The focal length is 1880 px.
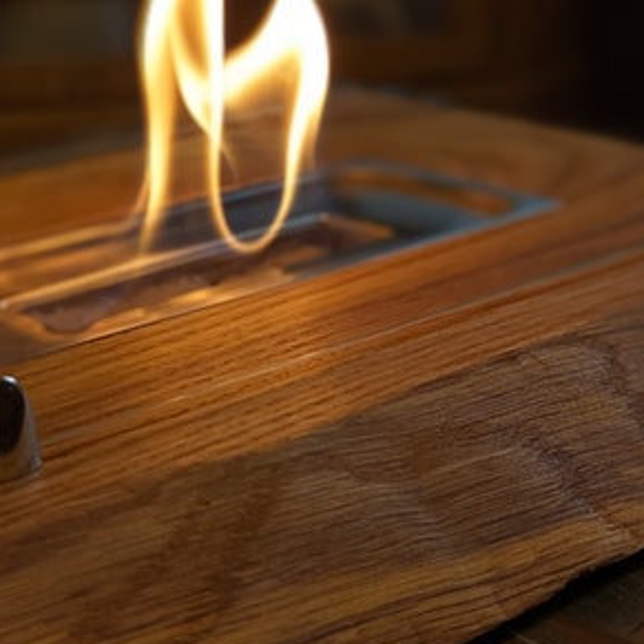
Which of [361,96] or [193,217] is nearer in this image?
[193,217]

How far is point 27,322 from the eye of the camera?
2.73 feet

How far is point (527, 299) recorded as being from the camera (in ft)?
2.87

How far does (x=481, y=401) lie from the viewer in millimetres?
774

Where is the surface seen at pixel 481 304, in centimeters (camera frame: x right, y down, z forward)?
(7, -1, 87)

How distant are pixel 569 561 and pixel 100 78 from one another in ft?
2.64

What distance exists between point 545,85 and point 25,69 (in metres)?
0.38

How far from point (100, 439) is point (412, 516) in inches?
4.9

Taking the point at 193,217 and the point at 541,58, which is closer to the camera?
the point at 193,217

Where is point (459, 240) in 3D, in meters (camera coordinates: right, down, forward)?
(0.07, -0.04, 0.95)

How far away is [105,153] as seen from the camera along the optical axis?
1137mm

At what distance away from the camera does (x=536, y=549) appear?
0.73 meters

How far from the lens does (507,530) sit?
73 centimetres

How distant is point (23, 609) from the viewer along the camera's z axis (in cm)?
62

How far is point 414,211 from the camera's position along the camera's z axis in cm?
102

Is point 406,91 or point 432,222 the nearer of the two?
point 432,222

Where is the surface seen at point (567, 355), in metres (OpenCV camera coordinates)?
(0.11, 0.01, 0.81)

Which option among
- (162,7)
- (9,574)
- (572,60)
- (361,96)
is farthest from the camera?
(572,60)

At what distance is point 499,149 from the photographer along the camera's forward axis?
1.11 metres

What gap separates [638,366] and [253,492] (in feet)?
0.71

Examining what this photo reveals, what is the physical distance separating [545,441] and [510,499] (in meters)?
0.04

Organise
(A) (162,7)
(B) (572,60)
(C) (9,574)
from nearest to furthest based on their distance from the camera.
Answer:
(C) (9,574)
(A) (162,7)
(B) (572,60)

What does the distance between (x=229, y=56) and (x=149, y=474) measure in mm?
228
